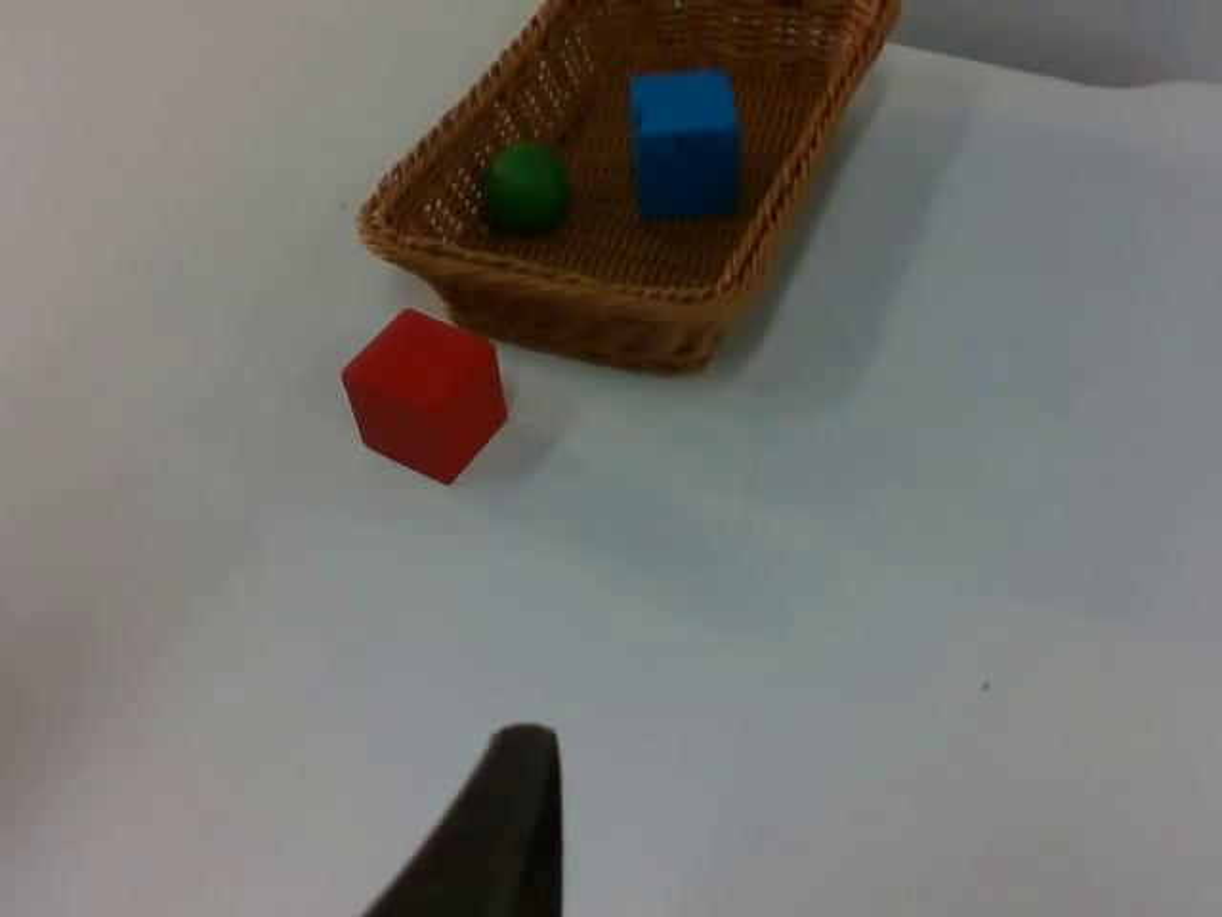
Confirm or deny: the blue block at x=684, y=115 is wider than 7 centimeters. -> no
